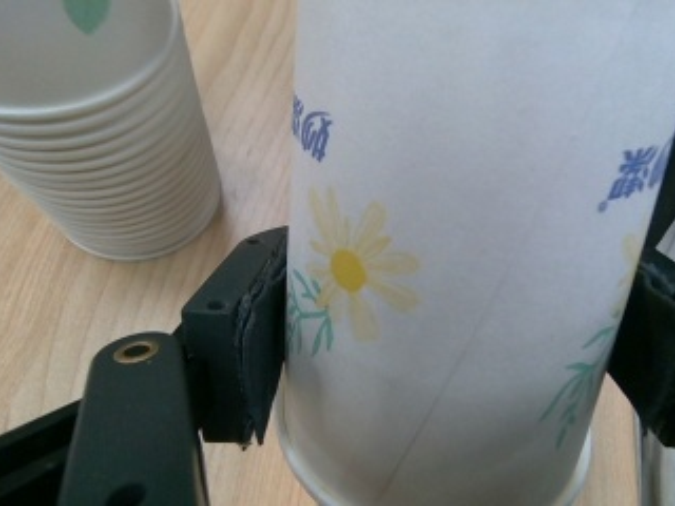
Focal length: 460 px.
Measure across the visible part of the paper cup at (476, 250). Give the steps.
Physical span ≈ 5.5 cm
Endpoints: (289, 241), (639, 258)
Span in the image = √((639 - 289)² + (258 - 241)²) = 350 px
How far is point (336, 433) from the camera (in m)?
0.079
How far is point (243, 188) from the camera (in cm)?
22.5
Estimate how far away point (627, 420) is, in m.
0.214
